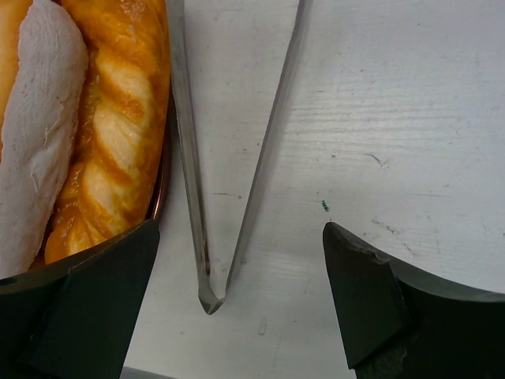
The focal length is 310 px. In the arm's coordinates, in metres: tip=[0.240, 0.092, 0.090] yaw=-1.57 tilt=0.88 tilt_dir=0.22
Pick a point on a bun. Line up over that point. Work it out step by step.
Bun: pixel (104, 199)
Going straight down, the gripper lands at: (271, 213)
Gap right in the picture ≈ -0.086 m
Gap up in the picture ≈ 0.011 m
Picture right, in the arm's axes = (cos(yaw), sin(yaw)) = (cos(-1.57), sin(-1.57)) = (0.001, -1.000)
Picture up, in the arm's axes = (-sin(yaw), cos(yaw)) = (1.000, 0.001)
Move = gap right * picture right + gap up * picture up = -0.086 * (0.001, -1.000) + 0.011 * (1.000, 0.001) = (0.011, 0.086) m
New position = tip + move = (0.240, 0.092) + (0.011, 0.086) = (0.251, 0.178) m
Length of the move = sqrt(0.011^2 + 0.086^2) = 0.087 m
Already lined up (within 0.02 m)? 0.087 >= 0.02, so no
